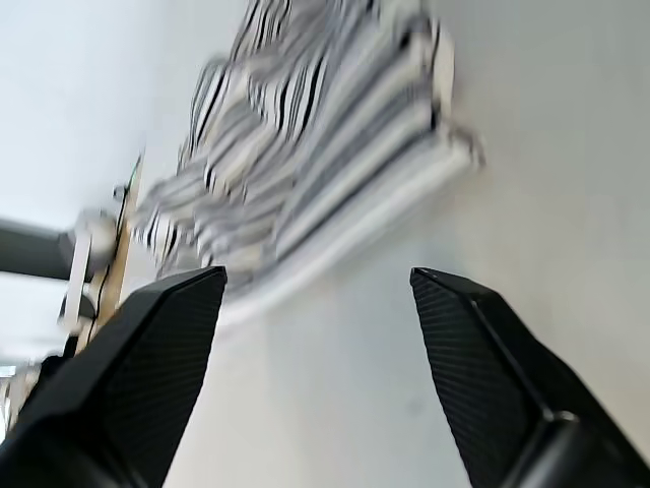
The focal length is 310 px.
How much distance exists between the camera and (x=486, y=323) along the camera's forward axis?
0.197ft

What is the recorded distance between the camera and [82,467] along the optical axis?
0.049 m

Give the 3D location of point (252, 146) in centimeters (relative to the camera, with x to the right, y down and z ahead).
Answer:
(-5.5, -8.6, 23.3)

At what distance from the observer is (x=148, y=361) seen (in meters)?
0.061

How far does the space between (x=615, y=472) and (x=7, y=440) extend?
84 millimetres

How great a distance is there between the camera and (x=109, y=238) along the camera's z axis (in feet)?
2.280

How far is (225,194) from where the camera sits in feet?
0.813

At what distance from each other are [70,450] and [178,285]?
0.035 m

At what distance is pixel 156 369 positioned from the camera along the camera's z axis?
6.3 centimetres

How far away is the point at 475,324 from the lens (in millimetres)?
62

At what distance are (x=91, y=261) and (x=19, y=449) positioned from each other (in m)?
0.795

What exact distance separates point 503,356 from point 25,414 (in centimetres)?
7.8

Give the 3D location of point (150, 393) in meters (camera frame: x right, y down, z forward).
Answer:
(-0.035, 0.027, 0.062)

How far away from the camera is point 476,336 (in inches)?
2.43

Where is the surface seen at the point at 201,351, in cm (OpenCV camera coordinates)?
(-3.3, 2.5, 8.3)

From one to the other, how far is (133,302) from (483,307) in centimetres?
7.5

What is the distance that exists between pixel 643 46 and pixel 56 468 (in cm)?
19.2

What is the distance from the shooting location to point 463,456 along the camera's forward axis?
7.0 centimetres
